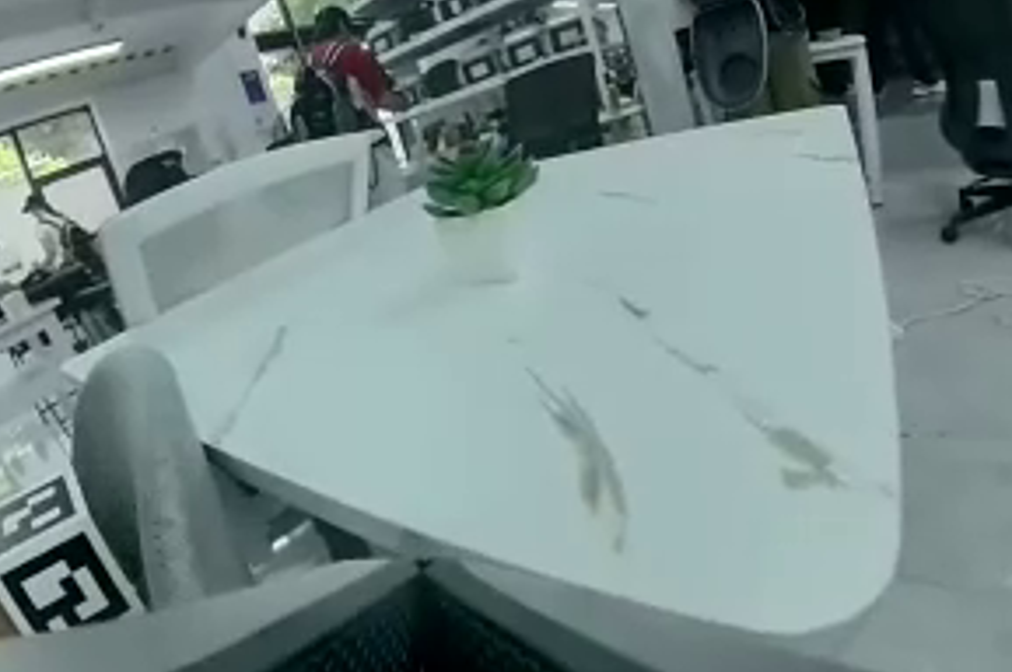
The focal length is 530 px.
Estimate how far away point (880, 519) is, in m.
0.087
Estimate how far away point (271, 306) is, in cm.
47.5
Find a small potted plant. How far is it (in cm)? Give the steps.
Location: (477, 180)
Edges: (460, 277), (490, 137)
Apparent size = √((490 − 460)² + (277 − 137)²) = 143 px
Actual size ≈ 8.7 cm
Depth = focal length × actual size ÷ apparent size = 530 × 8.7 ÷ 143 = 32.2 cm
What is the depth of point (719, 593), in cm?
8.9
